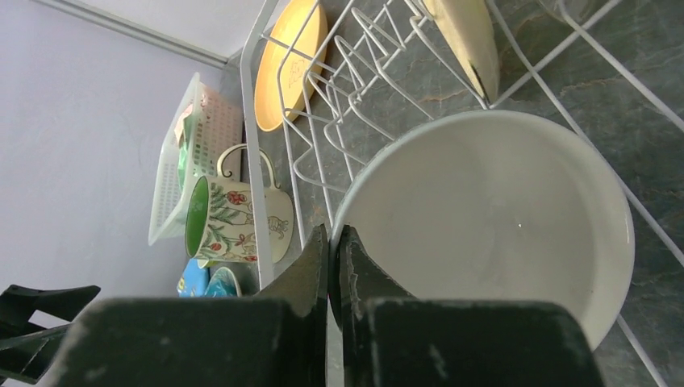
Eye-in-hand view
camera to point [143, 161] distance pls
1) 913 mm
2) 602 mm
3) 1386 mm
1
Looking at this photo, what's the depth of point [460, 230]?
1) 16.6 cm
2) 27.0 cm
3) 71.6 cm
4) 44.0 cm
1
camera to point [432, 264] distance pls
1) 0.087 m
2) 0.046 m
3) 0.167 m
3
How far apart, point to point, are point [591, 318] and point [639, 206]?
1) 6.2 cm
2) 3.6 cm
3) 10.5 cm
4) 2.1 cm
1
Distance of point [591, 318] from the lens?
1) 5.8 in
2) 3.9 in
1
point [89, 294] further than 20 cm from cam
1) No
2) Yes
2
